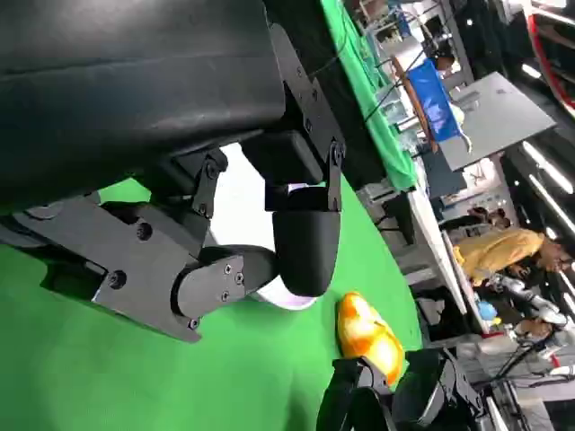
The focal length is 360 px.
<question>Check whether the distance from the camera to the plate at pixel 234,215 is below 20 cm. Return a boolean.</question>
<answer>False</answer>
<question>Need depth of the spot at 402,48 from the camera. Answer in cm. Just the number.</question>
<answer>214.0</answer>
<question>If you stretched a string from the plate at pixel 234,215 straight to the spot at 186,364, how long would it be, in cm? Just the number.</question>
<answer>12.9</answer>
